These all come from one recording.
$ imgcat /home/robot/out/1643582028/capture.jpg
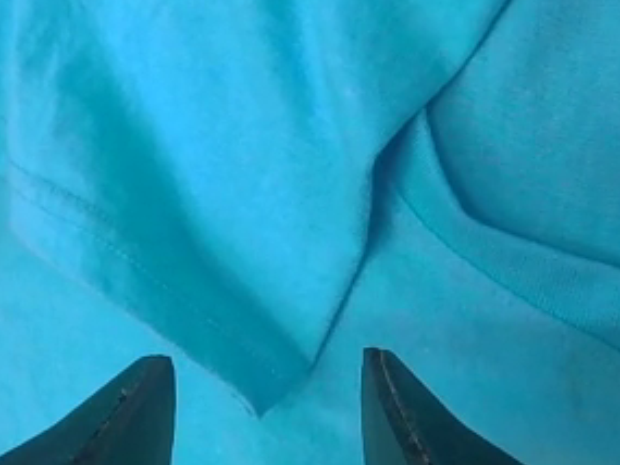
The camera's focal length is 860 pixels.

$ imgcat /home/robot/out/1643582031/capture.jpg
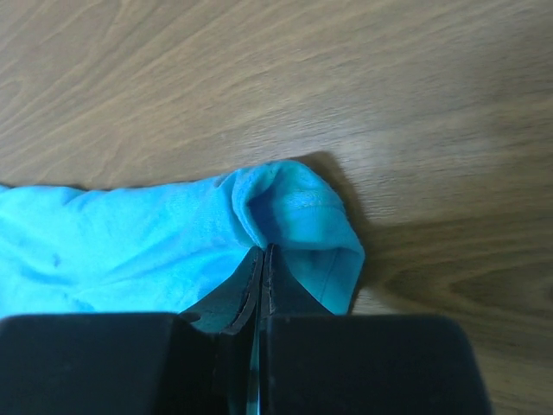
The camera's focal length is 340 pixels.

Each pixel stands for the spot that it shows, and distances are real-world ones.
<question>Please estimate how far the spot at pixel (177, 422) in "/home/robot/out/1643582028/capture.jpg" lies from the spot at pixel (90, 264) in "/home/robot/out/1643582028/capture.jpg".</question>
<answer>The Euclidean distance from the spot at pixel (177, 422) in "/home/robot/out/1643582028/capture.jpg" to the spot at pixel (90, 264) in "/home/robot/out/1643582028/capture.jpg" measures 6.0 centimetres.</answer>
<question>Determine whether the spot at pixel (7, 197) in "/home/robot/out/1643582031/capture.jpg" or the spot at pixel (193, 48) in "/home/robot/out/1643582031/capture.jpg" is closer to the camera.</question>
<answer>Of the spot at pixel (7, 197) in "/home/robot/out/1643582031/capture.jpg" and the spot at pixel (193, 48) in "/home/robot/out/1643582031/capture.jpg", the camera is closer to the spot at pixel (193, 48) in "/home/robot/out/1643582031/capture.jpg".</answer>
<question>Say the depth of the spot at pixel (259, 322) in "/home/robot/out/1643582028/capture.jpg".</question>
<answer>The distance between the lens and the spot at pixel (259, 322) in "/home/robot/out/1643582028/capture.jpg" is 22.2 centimetres.</answer>
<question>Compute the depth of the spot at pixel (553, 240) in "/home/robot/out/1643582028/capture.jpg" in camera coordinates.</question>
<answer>The distance from the camera to the spot at pixel (553, 240) in "/home/robot/out/1643582028/capture.jpg" is 18.5 centimetres.</answer>
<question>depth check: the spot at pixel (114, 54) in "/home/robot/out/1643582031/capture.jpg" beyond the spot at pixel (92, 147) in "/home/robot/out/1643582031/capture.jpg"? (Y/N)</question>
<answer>N.</answer>
